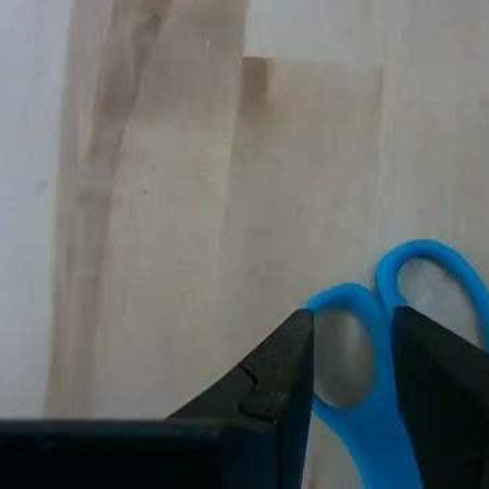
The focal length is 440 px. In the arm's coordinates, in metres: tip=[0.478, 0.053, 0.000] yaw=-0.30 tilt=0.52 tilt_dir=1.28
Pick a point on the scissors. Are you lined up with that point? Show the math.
Scissors: at (352, 405)
Where the gripper would land: (350, 326)
Gap right in the picture ≈ 0.000 m
Gap up in the picture ≈ -0.021 m
Picture right, in the arm's axes = (cos(yaw), sin(yaw)) = (cos(-0.30), sin(-0.30)) = (0.955, -0.296)
Picture up, in the arm's axes = (-sin(yaw), cos(yaw)) = (0.296, 0.955)
Move = gap right × picture right + gap up × picture up = 0.000 × (0.955, -0.296) + (-0.021) × (0.296, 0.955) = (-0.006, -0.020) m
Goal = tip + move = (0.478, 0.053) + (-0.006, -0.020) = (0.472, 0.033) m
Length of the move = √((-0.006)² + (-0.020)²) = 0.021 m
Lined up (within 0.02 m)? 0.021 ≥ 0.02, so no
